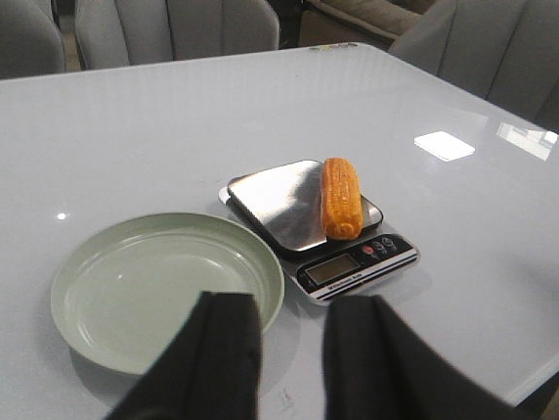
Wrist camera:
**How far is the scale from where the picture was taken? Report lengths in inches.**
21 inches

